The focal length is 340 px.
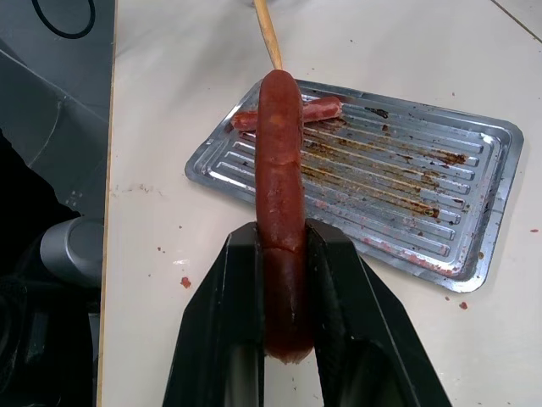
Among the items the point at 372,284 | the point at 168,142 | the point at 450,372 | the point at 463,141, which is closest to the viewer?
the point at 372,284

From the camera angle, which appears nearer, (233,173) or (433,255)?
(433,255)

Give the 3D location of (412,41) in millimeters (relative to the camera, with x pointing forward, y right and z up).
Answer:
(319, 141, 154)

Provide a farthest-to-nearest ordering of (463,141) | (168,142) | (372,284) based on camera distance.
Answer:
(168,142) → (463,141) → (372,284)

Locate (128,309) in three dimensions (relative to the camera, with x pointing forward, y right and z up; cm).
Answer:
(23.2, -9.7, -7.6)

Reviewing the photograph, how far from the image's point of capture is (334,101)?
0.911ft

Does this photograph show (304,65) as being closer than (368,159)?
No

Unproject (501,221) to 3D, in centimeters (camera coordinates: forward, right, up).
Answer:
(21.9, 15.6, -1.4)

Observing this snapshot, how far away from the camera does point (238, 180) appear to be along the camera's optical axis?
26.8 cm

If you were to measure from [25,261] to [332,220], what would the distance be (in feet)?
1.189

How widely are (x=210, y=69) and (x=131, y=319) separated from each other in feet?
0.849

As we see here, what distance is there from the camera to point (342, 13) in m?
0.361

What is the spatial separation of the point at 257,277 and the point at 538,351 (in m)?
0.204

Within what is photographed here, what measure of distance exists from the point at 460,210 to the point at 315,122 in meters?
0.132

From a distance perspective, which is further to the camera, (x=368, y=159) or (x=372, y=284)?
(x=368, y=159)

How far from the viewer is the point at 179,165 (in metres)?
0.301

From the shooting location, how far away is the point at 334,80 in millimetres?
312

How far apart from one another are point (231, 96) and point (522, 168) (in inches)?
9.83

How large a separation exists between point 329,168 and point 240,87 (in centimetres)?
13.6

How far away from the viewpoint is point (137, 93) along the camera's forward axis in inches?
14.04

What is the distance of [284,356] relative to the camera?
0.256 ft

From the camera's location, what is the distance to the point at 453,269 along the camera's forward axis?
205 millimetres

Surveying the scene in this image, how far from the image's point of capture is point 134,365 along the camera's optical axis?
212 millimetres
